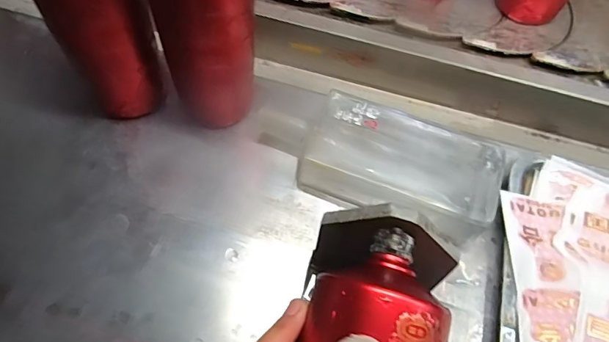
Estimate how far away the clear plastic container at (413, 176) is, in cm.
40.9
